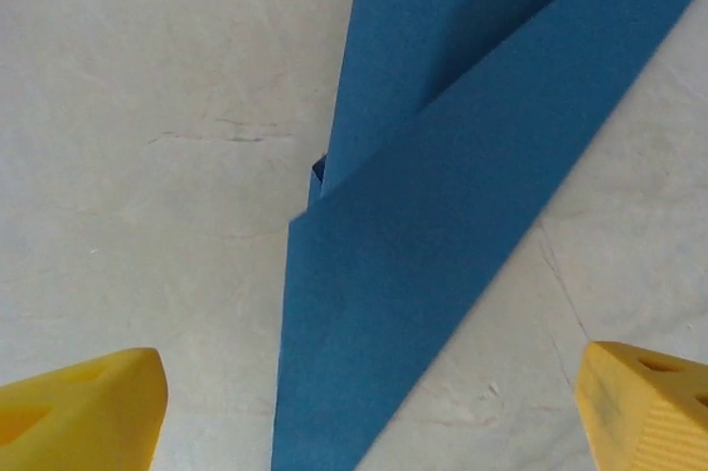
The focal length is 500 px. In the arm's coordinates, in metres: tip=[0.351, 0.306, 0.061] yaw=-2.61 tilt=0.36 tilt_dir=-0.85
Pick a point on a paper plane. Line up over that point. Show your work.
Paper plane: at (444, 224)
Going straight down, the gripper lands at: (377, 318)
Offset right in the picture: about 0.016 m
Offset up in the picture: about 0.023 m
Picture right, in the arm's axes = (cos(yaw), sin(yaw)) = (cos(-2.61), sin(-2.61)) = (-0.862, -0.507)
Picture up, in the arm's axes = (-sin(yaw), cos(yaw)) = (0.507, -0.862)
Move = offset right * picture right + offset up * picture up = 0.016 * (-0.862, -0.507) + 0.023 * (0.507, -0.862) = (-0.002, -0.028) m
New position = tip + move = (0.351, 0.306) + (-0.002, -0.028) = (0.349, 0.278) m
Distance to move = sqrt((-0.002)^2 + (-0.028)^2) = 0.028 m
Lined up to begin with (within 0.02 m)? 0.028 >= 0.02, so no
